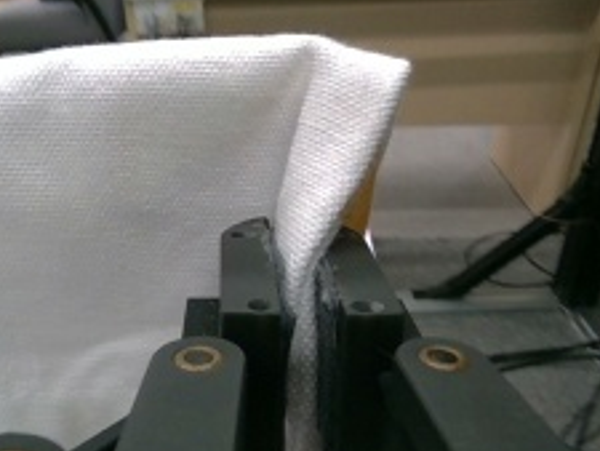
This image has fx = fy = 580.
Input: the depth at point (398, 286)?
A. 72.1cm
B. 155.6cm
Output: B
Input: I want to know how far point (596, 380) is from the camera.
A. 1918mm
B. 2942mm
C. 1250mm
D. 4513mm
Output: C
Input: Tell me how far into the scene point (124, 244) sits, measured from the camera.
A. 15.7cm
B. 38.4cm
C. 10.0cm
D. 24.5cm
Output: A
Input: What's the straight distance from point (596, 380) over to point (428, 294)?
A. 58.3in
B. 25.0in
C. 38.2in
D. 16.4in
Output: D
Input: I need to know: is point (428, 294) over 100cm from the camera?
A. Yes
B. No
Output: A
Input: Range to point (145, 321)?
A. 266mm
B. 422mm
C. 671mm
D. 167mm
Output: D
